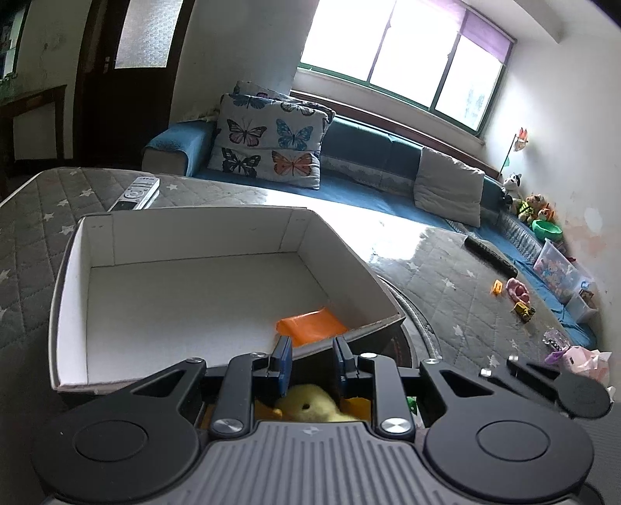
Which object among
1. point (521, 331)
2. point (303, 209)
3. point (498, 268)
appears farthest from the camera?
point (498, 268)

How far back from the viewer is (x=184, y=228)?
0.953 ft

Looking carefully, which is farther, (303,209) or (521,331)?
(521,331)

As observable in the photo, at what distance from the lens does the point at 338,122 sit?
166.2 cm

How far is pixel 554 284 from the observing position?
4.690 feet

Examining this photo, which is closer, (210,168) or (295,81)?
(210,168)

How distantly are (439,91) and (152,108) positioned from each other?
2.58 metres

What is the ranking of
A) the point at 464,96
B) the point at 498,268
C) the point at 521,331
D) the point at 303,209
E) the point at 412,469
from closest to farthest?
the point at 412,469 → the point at 303,209 → the point at 521,331 → the point at 498,268 → the point at 464,96

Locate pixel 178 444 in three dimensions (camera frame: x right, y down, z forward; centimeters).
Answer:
(-2.9, 3.7, 4.9)

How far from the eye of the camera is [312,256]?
369 mm

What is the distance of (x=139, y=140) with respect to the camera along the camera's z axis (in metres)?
1.73

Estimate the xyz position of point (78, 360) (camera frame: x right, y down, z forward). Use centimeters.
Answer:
(-17.7, 6.6, 15.7)

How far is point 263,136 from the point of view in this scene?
1.42 meters

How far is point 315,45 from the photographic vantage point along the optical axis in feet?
6.42

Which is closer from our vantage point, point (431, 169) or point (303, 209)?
point (303, 209)

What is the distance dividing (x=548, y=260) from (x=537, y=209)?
0.57 metres

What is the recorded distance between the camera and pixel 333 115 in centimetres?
153.8

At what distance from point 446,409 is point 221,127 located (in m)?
1.65

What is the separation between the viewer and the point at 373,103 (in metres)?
2.19

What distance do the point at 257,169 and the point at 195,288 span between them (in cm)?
128.2

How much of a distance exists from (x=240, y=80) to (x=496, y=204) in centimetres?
218.5

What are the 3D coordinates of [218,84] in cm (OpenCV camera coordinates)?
(-61.2, -122.4, 150.9)

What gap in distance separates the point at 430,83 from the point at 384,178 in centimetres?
142.3
